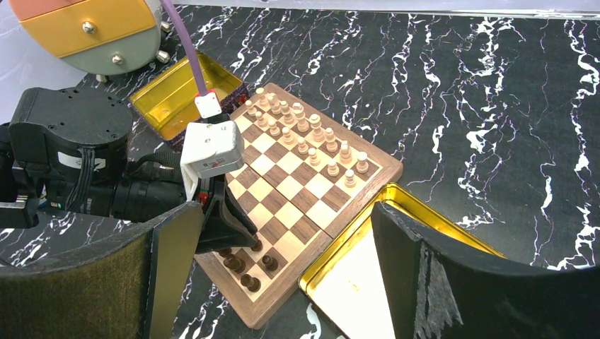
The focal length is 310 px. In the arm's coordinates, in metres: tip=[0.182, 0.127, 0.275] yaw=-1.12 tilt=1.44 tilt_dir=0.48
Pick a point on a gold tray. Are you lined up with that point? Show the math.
Gold tray: pixel (340, 280)
Where the gripper would land if lowered vertically: (341, 300)
Error right in the picture ≈ 0.000 m
Error up in the picture ≈ 0.023 m
Picture right, in the arm's axes = (cos(yaw), sin(yaw)) = (cos(-1.12), sin(-1.12)) = (0.436, -0.900)
Picture up, in the arm's axes = (-sin(yaw), cos(yaw)) = (0.900, 0.436)
Move = error right * picture right + error up * picture up = 0.000 * (0.436, -0.900) + 0.023 * (0.900, 0.436) = (0.021, 0.010) m
New position = tip + move = (0.182, 0.127) + (0.021, 0.010) = (0.203, 0.137) m
Length of the move = sqrt(0.021^2 + 0.010^2) = 0.023 m
Lined up (within 0.02 m)? 0.023 >= 0.02, so no
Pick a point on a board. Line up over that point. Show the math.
Board: pixel (301, 205)
Where the gripper would land if lowered vertically: (341, 300)
Error right in the picture ≈ -0.043 m
Error up in the picture ≈ 0.121 m
Picture right, in the arm's axes = (cos(yaw), sin(yaw)) = (cos(-1.12), sin(-1.12)) = (0.436, -0.900)
Picture up, in the arm's axes = (-sin(yaw), cos(yaw)) = (0.900, 0.436)
Move = error right * picture right + error up * picture up = -0.043 * (0.436, -0.900) + 0.121 * (0.900, 0.436) = (0.090, 0.091) m
New position = tip + move = (0.182, 0.127) + (0.090, 0.091) = (0.272, 0.218) m
Length of the move = sqrt(0.090^2 + 0.091^2) = 0.128 m
Lined up to begin with (within 0.02 m)? 0.128 >= 0.02, so no
